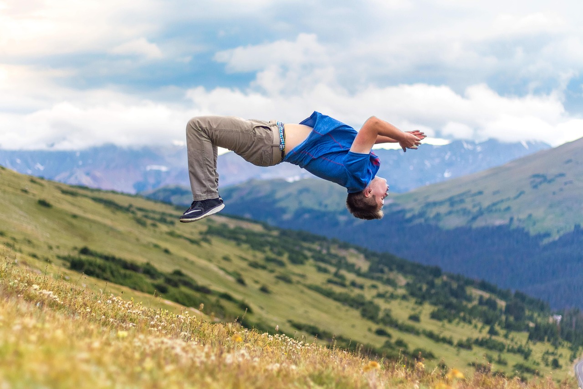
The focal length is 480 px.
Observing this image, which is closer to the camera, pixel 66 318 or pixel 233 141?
pixel 66 318

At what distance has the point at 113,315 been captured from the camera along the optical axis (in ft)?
33.7

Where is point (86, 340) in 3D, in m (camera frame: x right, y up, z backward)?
(-2.44, -1.74, -5.67)

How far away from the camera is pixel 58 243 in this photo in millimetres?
58062

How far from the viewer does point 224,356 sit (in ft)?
21.7

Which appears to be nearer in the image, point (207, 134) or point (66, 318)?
point (66, 318)

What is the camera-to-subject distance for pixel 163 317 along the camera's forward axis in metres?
11.2

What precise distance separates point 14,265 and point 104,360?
517 inches

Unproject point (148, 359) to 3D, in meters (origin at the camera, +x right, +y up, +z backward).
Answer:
(-1.62, -1.86, -5.38)

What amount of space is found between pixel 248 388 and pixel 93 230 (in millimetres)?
80344

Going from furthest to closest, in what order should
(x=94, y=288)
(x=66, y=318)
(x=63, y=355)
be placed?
(x=94, y=288) > (x=66, y=318) > (x=63, y=355)

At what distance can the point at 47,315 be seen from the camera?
732 centimetres

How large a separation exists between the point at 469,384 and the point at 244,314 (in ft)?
16.6

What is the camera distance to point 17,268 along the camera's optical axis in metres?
14.1

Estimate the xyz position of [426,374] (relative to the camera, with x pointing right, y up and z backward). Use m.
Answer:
(2.64, -3.52, -9.31)

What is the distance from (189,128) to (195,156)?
0.62 m

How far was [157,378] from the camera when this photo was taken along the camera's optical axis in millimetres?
5160

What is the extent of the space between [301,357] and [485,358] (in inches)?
216

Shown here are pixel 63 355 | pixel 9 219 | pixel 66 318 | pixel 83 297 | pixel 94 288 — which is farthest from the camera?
pixel 9 219

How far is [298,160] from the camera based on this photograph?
10609 millimetres

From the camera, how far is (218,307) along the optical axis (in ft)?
251

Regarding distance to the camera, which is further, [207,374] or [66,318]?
[66,318]

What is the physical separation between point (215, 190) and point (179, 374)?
579 cm
